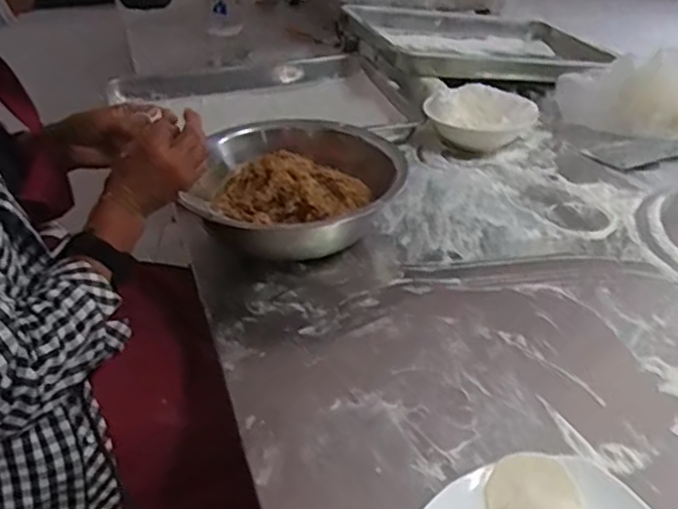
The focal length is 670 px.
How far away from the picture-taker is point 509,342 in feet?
2.180

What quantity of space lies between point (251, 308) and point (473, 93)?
0.573 meters

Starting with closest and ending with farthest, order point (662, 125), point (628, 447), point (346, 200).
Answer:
1. point (628, 447)
2. point (346, 200)
3. point (662, 125)

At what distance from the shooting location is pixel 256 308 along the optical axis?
0.707 meters

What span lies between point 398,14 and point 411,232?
2.268ft

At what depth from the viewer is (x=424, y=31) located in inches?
54.05

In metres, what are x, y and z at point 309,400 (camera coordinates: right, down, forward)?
(-0.026, 0.131, 0.599)

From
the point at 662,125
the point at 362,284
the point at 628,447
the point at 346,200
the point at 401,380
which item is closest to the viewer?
the point at 628,447

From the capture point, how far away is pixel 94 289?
1.977ft

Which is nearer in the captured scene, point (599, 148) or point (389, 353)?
point (389, 353)

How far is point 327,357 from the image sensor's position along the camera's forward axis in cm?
64.9

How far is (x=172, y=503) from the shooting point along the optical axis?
70.7 centimetres

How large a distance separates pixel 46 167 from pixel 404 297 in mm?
410

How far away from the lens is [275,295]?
0.724 m

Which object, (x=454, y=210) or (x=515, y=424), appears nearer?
(x=515, y=424)

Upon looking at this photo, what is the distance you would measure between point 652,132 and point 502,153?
0.238 metres

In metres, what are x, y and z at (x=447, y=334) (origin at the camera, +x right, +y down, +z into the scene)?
(0.110, 0.080, 0.671)

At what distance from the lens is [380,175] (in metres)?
0.893

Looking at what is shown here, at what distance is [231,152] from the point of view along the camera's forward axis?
0.902 m

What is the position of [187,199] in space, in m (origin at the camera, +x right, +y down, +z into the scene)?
(-0.157, -0.058, 0.692)

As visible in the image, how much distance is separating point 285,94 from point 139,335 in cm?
61.8

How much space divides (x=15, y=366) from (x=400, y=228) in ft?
1.531

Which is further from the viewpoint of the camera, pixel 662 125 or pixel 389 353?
pixel 662 125
